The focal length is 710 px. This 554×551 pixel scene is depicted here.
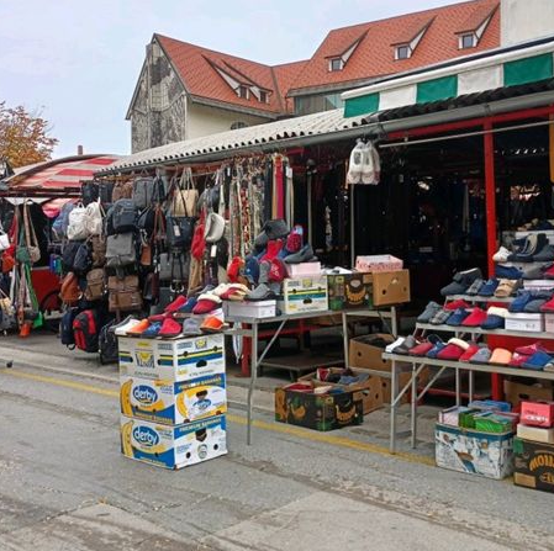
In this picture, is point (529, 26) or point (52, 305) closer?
point (529, 26)

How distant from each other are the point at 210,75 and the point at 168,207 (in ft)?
103

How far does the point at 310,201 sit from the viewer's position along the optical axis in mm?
9133

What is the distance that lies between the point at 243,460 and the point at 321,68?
35.0m

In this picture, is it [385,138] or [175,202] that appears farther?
[175,202]

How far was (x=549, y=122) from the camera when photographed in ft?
19.5

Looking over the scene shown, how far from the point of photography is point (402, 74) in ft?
20.8

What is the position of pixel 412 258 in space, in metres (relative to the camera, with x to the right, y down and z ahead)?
(2.20, -0.28, 11.48)

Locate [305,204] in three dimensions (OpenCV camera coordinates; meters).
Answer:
(0.40, -1.01, 9.96)

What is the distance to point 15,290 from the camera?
11.8 meters

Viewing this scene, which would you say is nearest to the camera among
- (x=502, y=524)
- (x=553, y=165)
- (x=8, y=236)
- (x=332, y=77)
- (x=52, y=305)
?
(x=502, y=524)

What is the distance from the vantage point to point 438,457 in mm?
5124

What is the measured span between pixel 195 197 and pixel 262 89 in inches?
1320

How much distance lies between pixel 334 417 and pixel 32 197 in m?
8.79

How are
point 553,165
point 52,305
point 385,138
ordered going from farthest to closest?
point 52,305
point 385,138
point 553,165

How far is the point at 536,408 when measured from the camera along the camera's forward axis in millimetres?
4503

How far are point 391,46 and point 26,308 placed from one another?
29.3m

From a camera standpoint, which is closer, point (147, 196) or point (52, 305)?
point (147, 196)

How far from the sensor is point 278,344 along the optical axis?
9.93 meters

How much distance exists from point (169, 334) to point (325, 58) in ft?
116

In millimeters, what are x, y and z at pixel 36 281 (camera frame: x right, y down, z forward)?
(-4617, 114, 13737)

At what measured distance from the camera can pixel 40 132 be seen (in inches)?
1189

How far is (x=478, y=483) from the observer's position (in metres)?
4.76
